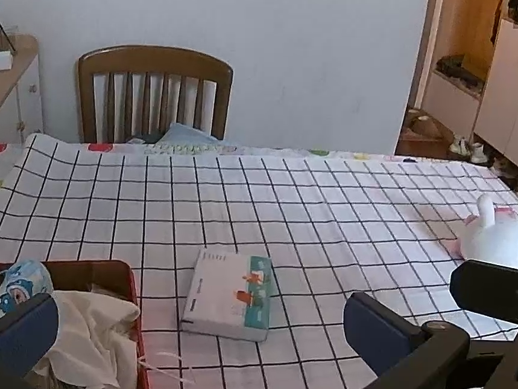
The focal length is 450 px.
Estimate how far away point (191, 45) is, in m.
1.323
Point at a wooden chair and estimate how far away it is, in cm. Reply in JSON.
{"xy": [155, 95], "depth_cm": 132.9}
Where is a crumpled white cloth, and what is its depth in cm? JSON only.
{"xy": [98, 330], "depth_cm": 32.3}
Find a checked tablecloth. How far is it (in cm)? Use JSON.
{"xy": [327, 198], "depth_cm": 66.7}
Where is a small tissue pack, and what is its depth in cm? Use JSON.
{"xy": [230, 294], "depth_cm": 45.4}
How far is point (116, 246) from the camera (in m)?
0.541
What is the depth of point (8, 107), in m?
0.927
